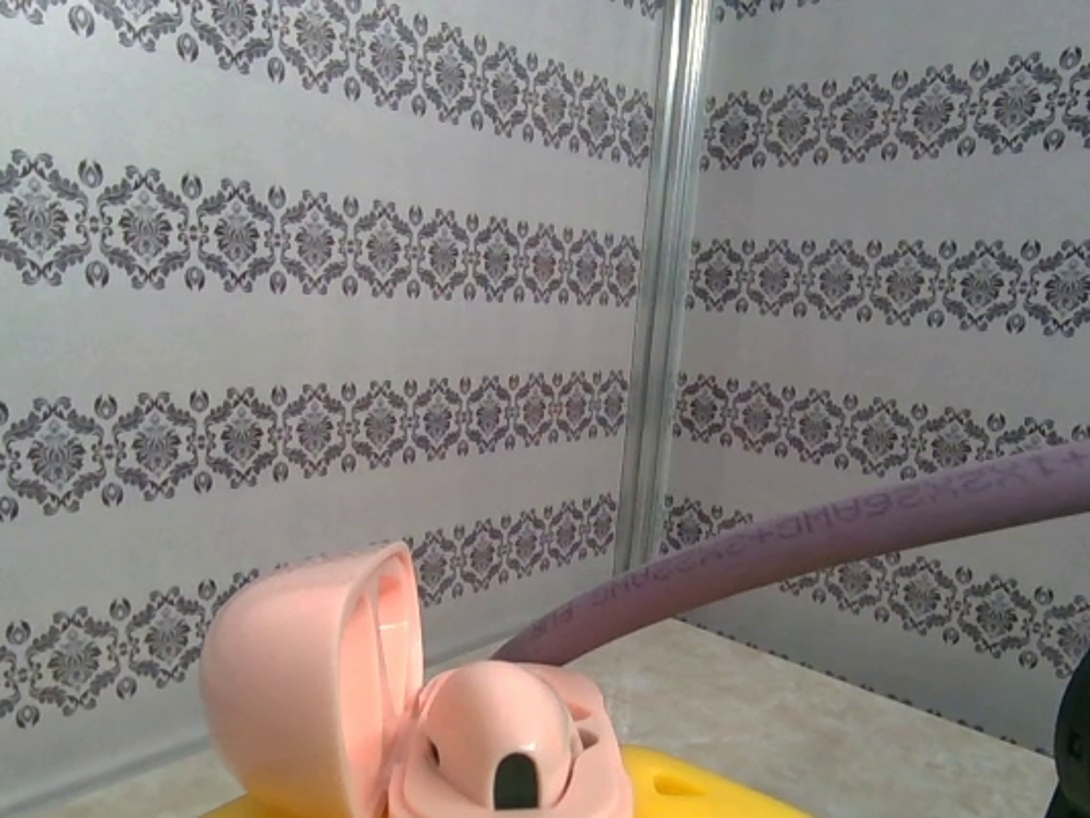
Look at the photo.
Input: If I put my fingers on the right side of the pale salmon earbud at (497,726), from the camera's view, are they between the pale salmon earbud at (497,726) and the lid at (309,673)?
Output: No
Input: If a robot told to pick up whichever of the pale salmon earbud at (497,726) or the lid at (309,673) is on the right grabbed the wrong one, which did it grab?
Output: The lid
